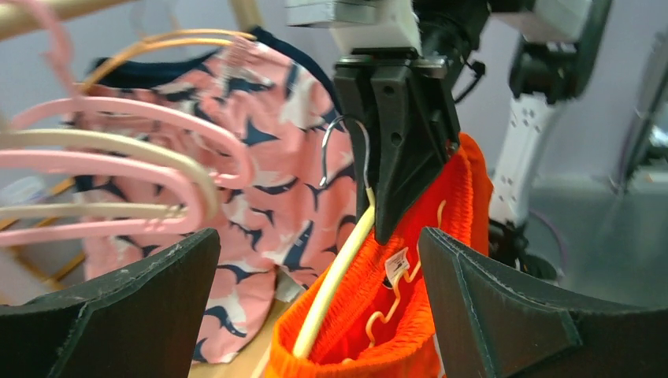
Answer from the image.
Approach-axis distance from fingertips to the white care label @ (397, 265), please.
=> 7.0 cm
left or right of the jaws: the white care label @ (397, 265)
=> right
